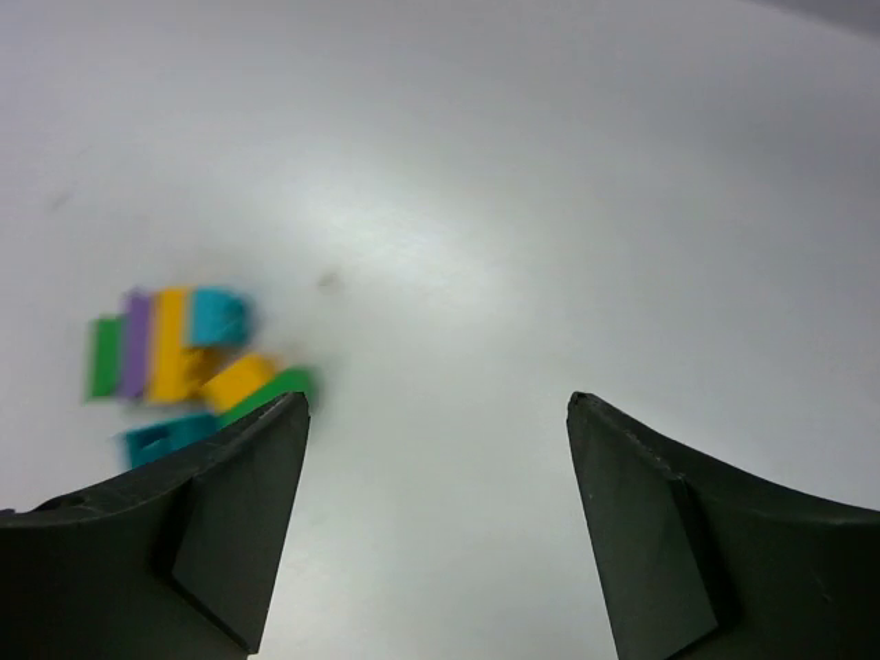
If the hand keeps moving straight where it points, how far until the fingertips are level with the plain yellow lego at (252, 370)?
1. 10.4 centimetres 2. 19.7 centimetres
1
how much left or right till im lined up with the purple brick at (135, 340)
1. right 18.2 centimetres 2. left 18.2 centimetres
2
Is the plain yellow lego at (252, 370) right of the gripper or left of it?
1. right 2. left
2
